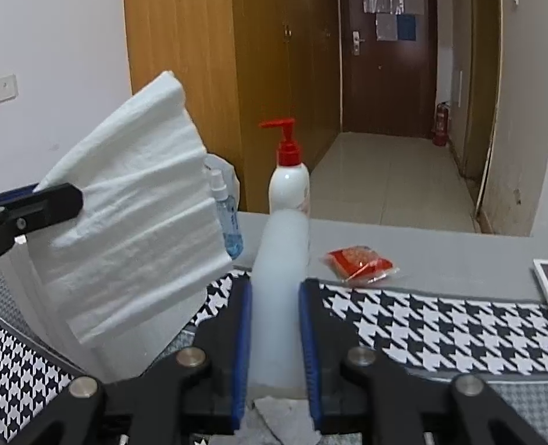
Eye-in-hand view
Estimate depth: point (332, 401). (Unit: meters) 0.066 m
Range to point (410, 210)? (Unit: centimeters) 218.7 cm
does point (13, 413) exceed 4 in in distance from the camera Yes
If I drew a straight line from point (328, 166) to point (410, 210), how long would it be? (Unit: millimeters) 960 mm
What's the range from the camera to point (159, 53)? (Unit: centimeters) 145.1 cm
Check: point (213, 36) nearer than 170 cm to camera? Yes
